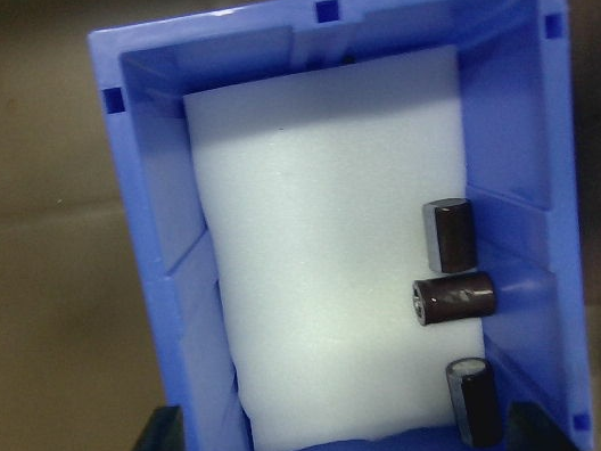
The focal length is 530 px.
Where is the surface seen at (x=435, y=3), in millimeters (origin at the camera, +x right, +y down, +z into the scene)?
(60, -98, 232)

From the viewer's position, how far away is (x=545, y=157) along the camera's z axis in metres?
0.245

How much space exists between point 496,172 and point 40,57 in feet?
0.981

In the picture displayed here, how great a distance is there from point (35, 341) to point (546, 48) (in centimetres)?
37.2

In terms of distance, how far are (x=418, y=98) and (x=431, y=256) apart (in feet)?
0.336

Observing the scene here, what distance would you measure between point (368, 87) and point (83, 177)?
20.1cm

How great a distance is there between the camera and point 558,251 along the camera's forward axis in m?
0.248

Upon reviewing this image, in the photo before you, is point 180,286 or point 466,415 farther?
point 466,415

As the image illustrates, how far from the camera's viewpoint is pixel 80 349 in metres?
0.382

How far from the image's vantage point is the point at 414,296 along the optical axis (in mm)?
346

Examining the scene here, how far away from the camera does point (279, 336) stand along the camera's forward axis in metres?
0.362

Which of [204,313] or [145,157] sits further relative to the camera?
[204,313]

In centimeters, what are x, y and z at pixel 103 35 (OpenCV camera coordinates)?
(-8.2, -7.9, 21.9)

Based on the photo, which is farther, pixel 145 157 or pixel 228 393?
pixel 228 393

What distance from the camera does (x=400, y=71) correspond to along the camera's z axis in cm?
33.1

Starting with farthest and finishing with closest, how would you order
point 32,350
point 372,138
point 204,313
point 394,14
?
point 32,350 > point 372,138 > point 204,313 > point 394,14

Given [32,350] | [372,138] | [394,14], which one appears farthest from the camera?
[32,350]

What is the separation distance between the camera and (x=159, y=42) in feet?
0.736

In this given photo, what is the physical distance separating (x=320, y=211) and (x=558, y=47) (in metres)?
0.169

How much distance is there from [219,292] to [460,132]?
7.47 inches

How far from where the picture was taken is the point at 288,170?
0.342m

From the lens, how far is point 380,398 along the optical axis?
37.6 centimetres

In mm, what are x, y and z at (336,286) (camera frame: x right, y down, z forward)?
(24, 42, 359)
